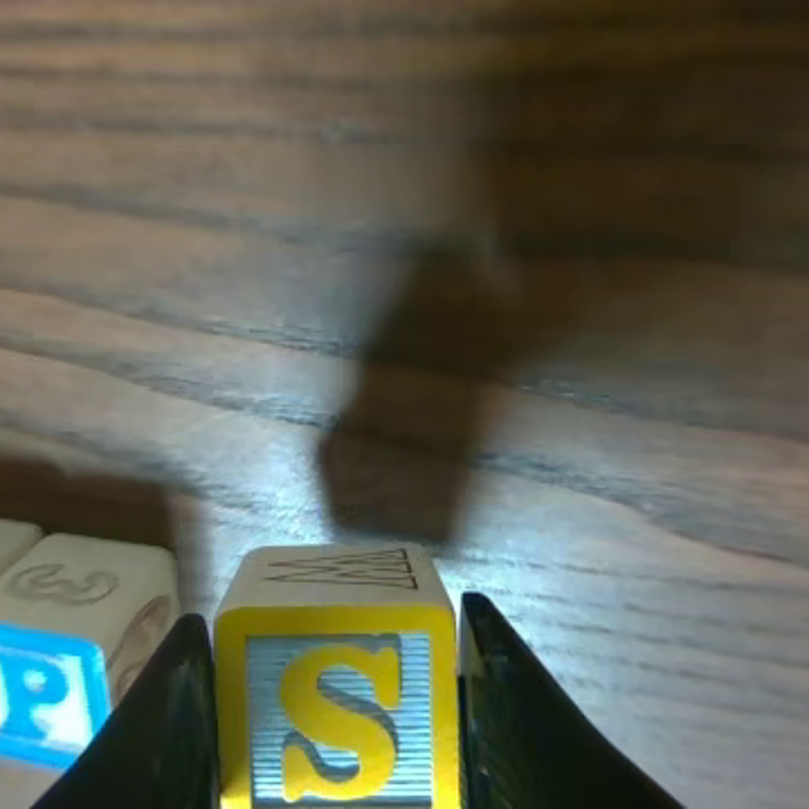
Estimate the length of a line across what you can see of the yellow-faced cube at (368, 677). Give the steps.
True span ≈ 2.8 cm
Opposite edges: (219, 677), (455, 677)
Span in pixels = 455 - 219 = 236 px
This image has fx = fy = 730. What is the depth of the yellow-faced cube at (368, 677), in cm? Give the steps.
Depth = focal length · true span / span in pixels = 730 · 2.8 / 236 = 8.7 cm
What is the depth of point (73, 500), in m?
0.151
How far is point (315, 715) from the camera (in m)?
0.086
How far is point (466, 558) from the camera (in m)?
0.132
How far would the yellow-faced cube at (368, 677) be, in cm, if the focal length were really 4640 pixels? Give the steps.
Depth = focal length · true span / span in pixels = 4640 · 2.8 / 236 = 55.1 cm
